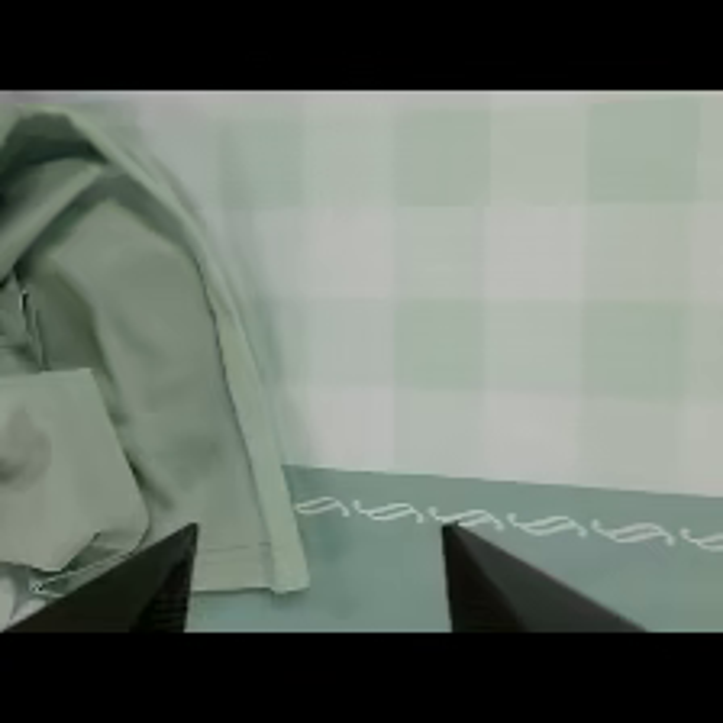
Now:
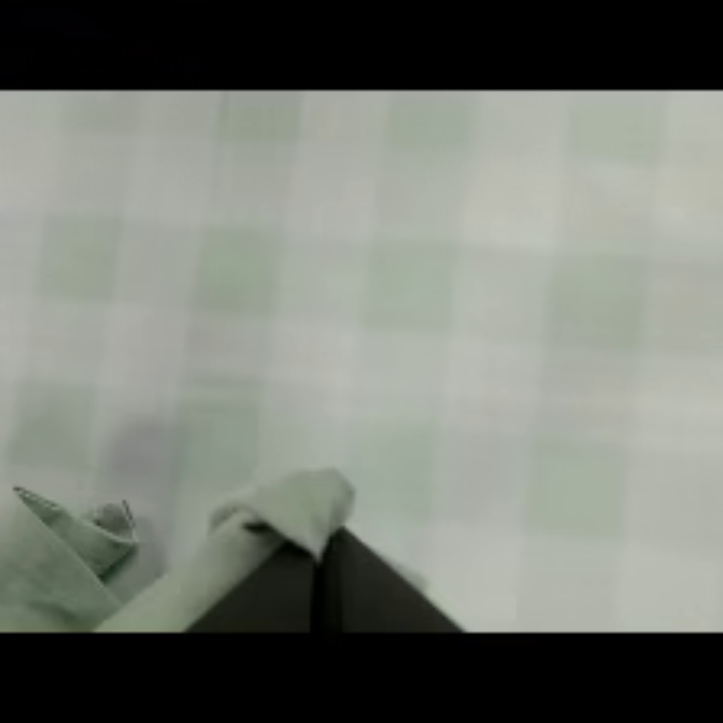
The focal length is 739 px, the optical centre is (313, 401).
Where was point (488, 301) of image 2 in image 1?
out of view
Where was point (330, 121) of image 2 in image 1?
out of view
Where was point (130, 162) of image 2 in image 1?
out of view
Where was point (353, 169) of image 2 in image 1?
out of view
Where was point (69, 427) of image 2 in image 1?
out of view
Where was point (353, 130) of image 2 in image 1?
out of view
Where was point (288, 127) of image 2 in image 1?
out of view
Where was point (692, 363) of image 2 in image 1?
out of view
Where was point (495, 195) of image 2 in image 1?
out of view
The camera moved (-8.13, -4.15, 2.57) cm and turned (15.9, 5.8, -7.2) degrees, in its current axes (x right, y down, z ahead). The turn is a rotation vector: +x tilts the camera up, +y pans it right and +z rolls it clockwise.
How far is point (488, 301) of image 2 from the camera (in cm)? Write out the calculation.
Match in image 1: out of view, so can't triangulate
Depth by eye ≈ 32.6 cm
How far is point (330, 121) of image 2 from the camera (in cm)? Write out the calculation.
Match in image 1: out of view, so can't triangulate
Depth by eye ≈ 34.7 cm
